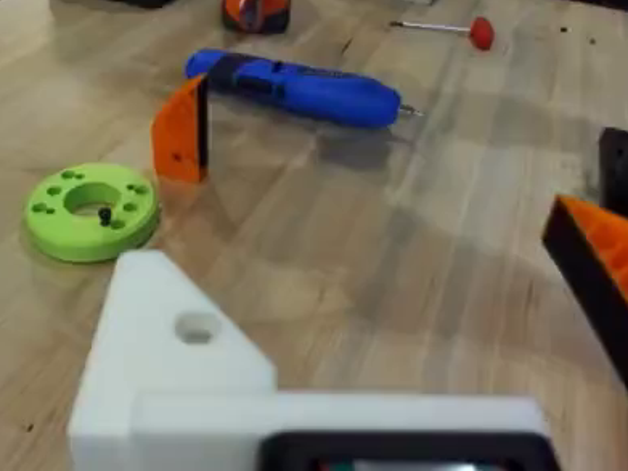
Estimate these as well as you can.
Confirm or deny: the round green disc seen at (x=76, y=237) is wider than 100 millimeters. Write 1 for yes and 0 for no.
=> 0
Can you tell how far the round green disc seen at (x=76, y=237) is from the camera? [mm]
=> 377 millimeters
